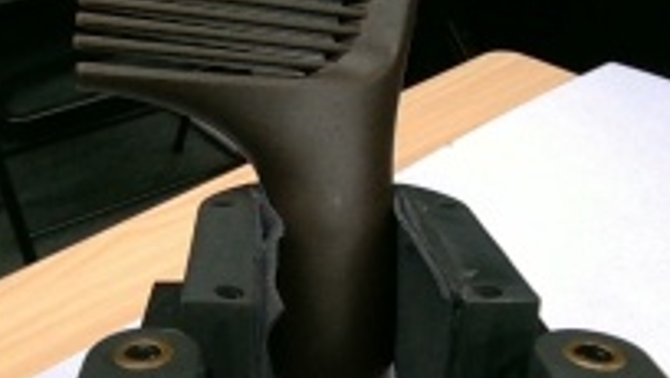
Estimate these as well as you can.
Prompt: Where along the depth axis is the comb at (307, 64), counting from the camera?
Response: 10 centimeters

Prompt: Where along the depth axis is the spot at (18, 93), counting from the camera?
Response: 100 centimeters

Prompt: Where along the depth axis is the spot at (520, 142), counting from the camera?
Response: 48 centimeters

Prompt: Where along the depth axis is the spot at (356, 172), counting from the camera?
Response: 10 centimeters

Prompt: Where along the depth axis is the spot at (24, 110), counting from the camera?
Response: 98 centimeters

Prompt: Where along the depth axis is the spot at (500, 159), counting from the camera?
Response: 47 centimeters

